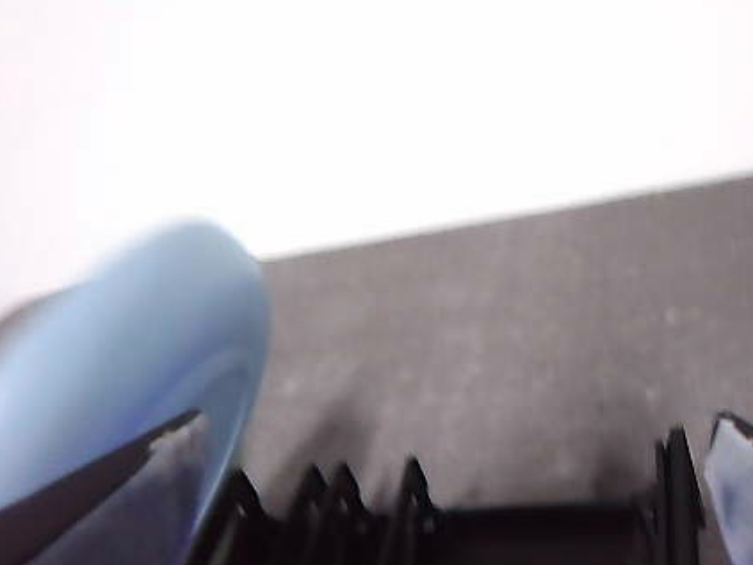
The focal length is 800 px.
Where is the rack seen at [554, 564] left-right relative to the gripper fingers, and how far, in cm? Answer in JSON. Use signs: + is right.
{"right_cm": 6.0}
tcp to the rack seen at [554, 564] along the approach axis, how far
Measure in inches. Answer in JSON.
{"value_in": 11.5}
